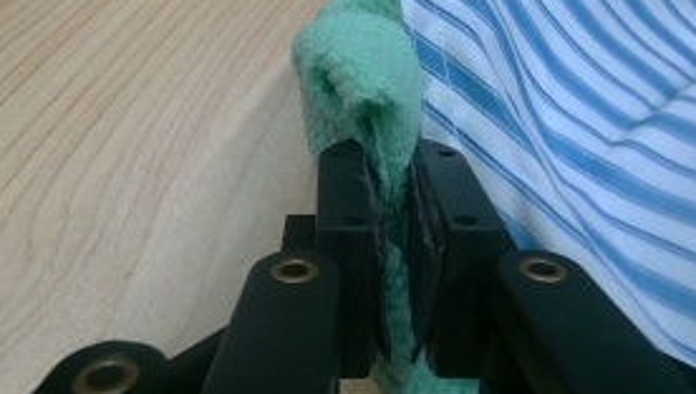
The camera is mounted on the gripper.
Depth of point (31,380) from the viewer? Give it in centimetres. Roughly is fine. Just the number. Answer: 11
How far away from the viewer does the striped cloth seen at (624,82) sit? Give it in centimetres. Roughly is fine. Just the number. Answer: 15
What's the range from the camera to point (551,190)? Give it in centimetres. Roughly is fine. Just the number. Answer: 12
Point (561,271) nearer to the lens than point (293,77)? Answer: yes
Checking: how far is point (31,380) from the striped cloth seen at (624,82)? Give it in centimetres. Roughly is fine. Just the number. Answer: 16
